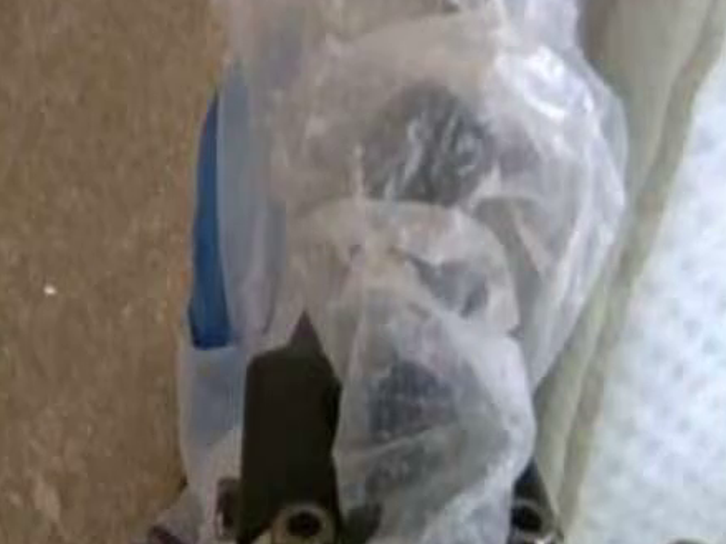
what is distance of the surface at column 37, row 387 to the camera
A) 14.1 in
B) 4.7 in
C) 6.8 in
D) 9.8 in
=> A)
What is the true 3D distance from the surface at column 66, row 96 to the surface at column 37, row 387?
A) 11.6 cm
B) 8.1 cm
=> A)
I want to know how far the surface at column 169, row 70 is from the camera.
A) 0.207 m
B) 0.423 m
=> B)
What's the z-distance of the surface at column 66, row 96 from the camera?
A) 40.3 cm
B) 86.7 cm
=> A)
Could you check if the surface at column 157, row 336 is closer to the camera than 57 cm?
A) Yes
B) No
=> A)
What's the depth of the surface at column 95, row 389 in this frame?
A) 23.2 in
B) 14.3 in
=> B)
